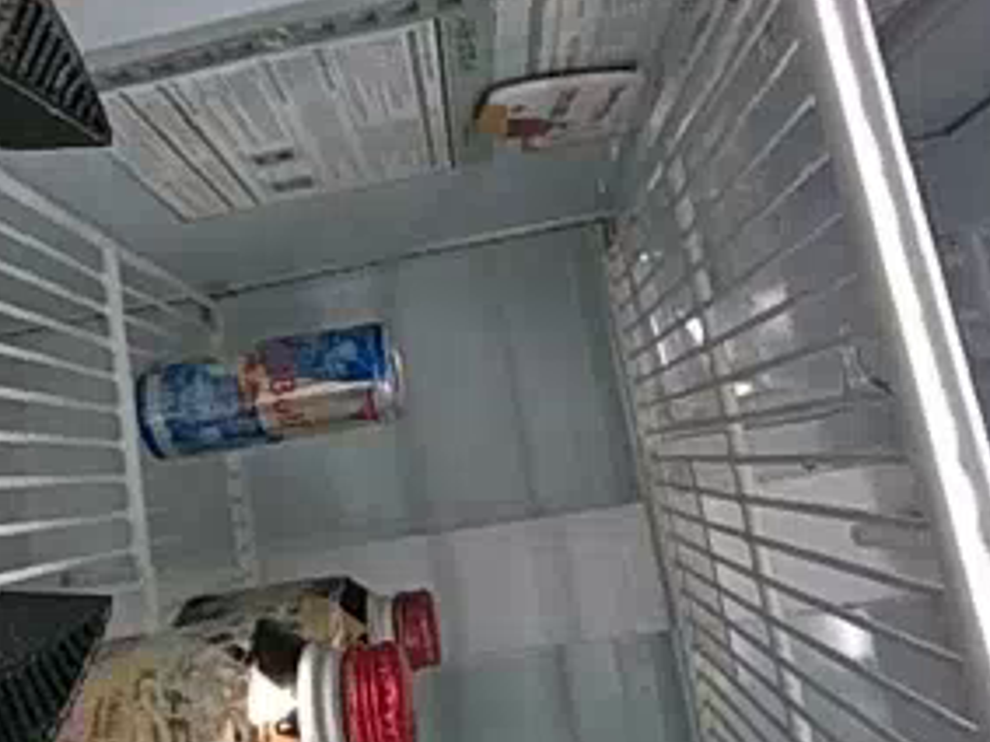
(1) Do you know how wide the can seen at (313, 383) is?
Solution: Around 49 millimeters
(2) The can seen at (313, 383) length?
Solution: Around 130 millimeters
(3) i need the depth for the can seen at (313, 383)
Solution: Around 371 millimeters
